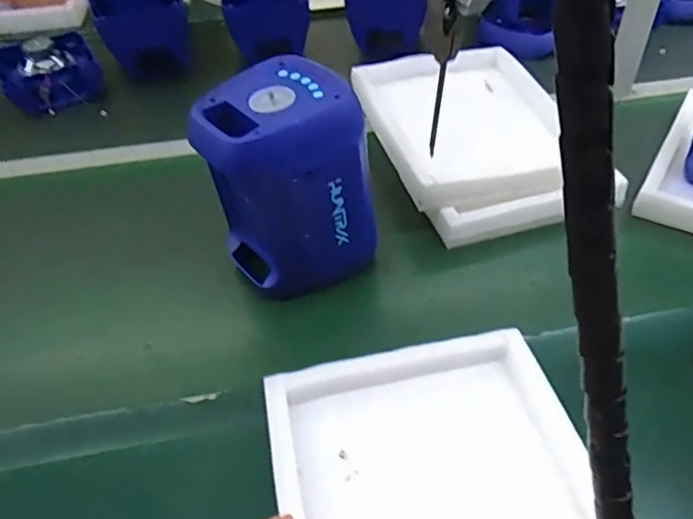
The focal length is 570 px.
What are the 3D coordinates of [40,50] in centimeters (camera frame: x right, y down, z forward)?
(-59.8, -41.0, 118.6)

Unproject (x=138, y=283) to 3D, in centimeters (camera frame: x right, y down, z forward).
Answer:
(-47.9, 5.7, 135.1)

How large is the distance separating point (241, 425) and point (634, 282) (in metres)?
0.639

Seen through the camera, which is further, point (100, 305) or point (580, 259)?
point (100, 305)

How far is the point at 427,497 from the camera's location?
21.54 inches

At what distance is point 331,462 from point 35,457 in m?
0.313

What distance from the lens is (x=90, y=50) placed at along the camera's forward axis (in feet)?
4.034

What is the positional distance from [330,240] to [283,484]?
0.302m

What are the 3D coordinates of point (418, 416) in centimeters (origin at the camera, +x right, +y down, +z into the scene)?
(7.5, 16.4, 58.7)

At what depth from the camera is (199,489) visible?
2.124ft

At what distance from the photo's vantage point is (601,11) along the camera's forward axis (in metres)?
0.178

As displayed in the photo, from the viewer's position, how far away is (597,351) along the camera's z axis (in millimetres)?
242

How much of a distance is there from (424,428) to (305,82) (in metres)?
0.406

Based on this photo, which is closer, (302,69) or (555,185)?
(302,69)

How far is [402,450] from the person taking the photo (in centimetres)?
56.9

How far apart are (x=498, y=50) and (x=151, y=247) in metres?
0.810

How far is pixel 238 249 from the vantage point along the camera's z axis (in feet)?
2.580

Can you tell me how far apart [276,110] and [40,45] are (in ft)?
2.603

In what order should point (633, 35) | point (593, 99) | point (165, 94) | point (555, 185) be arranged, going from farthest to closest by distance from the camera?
point (165, 94) → point (633, 35) → point (555, 185) → point (593, 99)

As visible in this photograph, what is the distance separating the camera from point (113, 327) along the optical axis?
139.3 cm

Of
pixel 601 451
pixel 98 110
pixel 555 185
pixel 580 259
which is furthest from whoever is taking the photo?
pixel 98 110

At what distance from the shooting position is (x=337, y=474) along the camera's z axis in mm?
537

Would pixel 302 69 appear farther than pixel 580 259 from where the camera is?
Yes
